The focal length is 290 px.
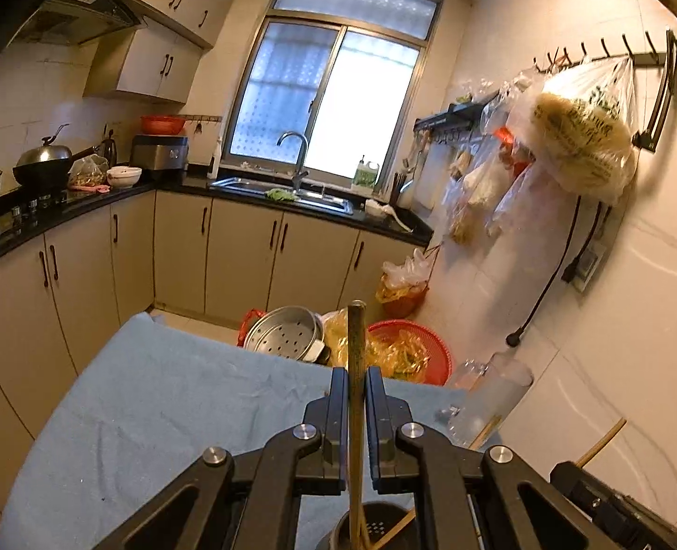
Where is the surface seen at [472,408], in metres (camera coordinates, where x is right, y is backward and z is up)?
(0.203, -0.369, -0.199)

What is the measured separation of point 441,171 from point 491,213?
2.121 feet

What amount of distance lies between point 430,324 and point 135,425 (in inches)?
41.92

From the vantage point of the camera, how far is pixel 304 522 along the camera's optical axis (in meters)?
0.22

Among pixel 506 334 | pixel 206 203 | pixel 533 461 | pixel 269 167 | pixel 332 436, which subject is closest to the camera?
pixel 332 436

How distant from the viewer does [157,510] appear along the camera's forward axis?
4.1cm

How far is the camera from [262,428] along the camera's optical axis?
333 millimetres

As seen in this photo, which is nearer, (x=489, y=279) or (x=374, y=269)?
(x=489, y=279)

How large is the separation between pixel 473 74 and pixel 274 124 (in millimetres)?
1304

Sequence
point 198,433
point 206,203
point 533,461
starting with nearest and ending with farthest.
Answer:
point 198,433, point 533,461, point 206,203

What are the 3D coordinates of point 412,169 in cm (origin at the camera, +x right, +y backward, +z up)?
(42.0, -156.4, 62.2)

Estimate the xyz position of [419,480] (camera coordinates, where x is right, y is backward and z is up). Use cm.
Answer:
(2.2, -6.1, -5.5)

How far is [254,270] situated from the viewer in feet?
4.69

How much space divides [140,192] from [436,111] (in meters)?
1.80

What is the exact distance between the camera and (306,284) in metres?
1.46

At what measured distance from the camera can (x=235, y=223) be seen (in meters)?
1.33

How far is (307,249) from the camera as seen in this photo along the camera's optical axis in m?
1.38

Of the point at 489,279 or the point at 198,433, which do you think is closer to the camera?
the point at 198,433

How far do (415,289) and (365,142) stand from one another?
113.5 cm

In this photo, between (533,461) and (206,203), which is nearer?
(533,461)

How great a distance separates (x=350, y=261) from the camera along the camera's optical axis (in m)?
1.40

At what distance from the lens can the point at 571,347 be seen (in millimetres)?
413

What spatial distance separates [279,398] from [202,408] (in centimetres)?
11.7
